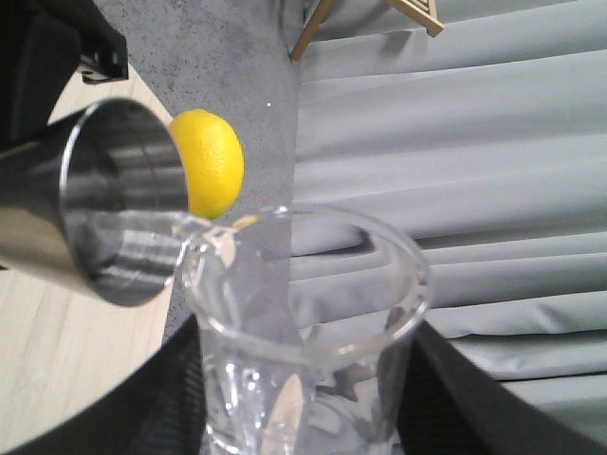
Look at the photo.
The nearer to the camera, of the surface at x=32, y=72 and the surface at x=469, y=264, is the surface at x=32, y=72.
In the real scene, the surface at x=469, y=264 and the surface at x=487, y=101 are separated by 294 mm, point to point.
In the real scene, the surface at x=32, y=72 and the surface at x=564, y=27 are separated by 889 mm, point to point.
